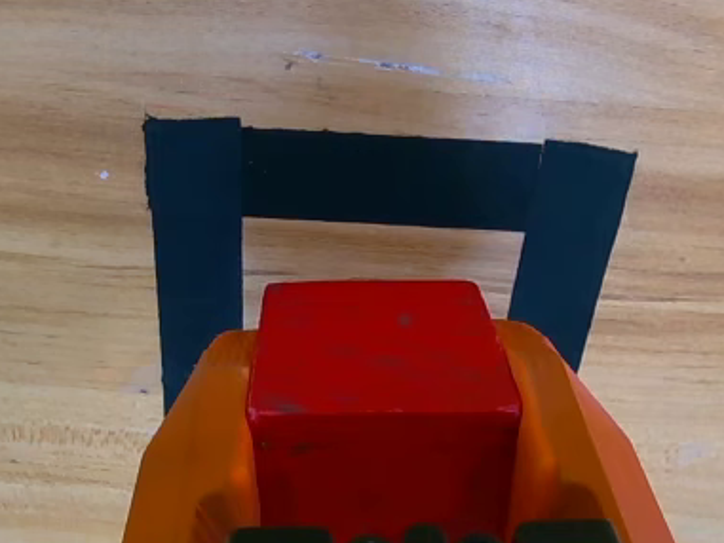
| the point at column 519, row 112 or the point at column 610, row 331 farther away | The point at column 610, row 331 |
| the point at column 407, row 439 range from camera | 10.8 cm |
| the point at column 54, row 521/the point at column 67, row 321 farther from lens | The point at column 54, row 521 |
| distance from camera to the point at column 434, row 111 | 15.5 cm |
| est. distance the point at column 407, row 439 to the point at column 519, row 112 | 7.8 cm |
| the point at column 662, row 92 distance to camera | 15.4 cm |
